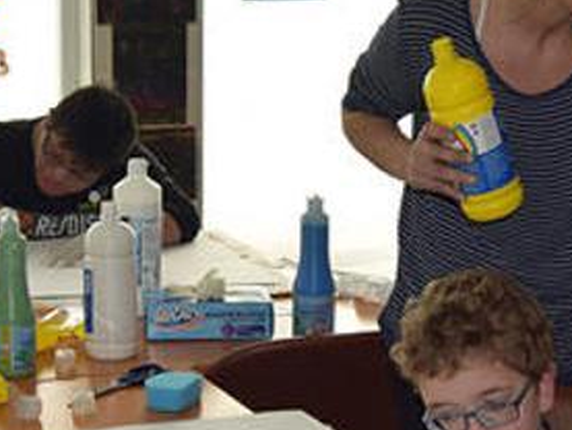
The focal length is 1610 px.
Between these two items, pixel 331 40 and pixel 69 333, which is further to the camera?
pixel 331 40

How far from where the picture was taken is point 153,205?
2614mm

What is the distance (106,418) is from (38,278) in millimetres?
777

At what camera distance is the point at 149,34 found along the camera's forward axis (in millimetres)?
4345

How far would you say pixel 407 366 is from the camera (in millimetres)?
1998

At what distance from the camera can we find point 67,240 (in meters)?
3.09

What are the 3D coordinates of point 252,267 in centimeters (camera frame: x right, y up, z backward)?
(-6, -10, -306)

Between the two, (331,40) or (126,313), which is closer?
(126,313)

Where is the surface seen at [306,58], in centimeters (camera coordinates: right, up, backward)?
(6, 44, -461)

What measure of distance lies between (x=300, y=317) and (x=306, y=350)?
169 mm

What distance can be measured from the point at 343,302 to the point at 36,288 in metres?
0.55

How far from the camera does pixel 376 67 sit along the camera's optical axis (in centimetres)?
239

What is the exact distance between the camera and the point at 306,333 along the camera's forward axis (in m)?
2.62

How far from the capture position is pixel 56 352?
7.93 feet

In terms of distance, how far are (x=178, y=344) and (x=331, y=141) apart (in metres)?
2.21

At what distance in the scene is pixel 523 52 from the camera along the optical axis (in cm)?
223

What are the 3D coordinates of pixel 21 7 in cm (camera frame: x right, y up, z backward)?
(-71, 56, -433)

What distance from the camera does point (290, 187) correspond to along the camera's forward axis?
4.67 metres

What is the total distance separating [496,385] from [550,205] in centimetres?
38

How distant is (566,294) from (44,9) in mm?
2456
